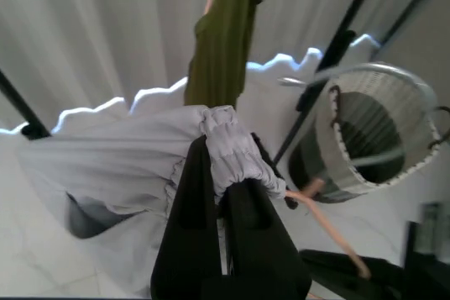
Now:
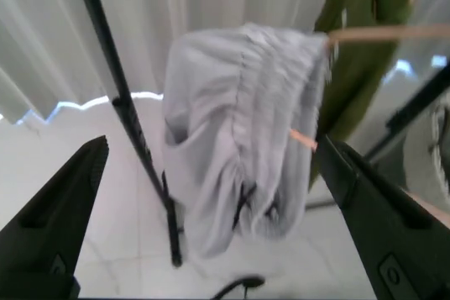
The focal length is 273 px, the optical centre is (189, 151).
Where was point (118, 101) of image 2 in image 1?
[28, 129]
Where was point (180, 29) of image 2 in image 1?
[99, 42]
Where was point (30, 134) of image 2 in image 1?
out of view
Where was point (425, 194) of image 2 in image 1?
[334, 164]
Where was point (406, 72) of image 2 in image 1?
[317, 56]
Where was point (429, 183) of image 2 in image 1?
[335, 154]
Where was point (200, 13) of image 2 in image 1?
[116, 24]
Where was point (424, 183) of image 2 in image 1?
[332, 155]
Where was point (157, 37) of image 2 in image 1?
[78, 51]
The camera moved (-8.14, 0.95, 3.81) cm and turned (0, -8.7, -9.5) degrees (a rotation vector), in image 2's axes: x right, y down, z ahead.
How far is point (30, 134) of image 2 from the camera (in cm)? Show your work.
Same point in image 1: out of view, so can't triangulate
Estimated depth ~ 142.7 cm
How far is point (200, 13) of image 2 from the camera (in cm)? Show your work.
Same point in image 1: (116, 24)
Lens distortion: small
Without the rotation = (116, 24) rotated by (0, 8.7, 9.5) degrees = (180, 20)
Shift in x = 180 - 200 = -20 px
Pixels from centre = 180 - 189 = -9 px
Depth = (focal length * move right - pixels from centre * move ahead) / shift = (273 * (-8.14) - (-9) * 3.81) / (-20) = (-2222.22 - (-34.29)) / (-20) = -2187.93 / (-20) = 109.4 cm
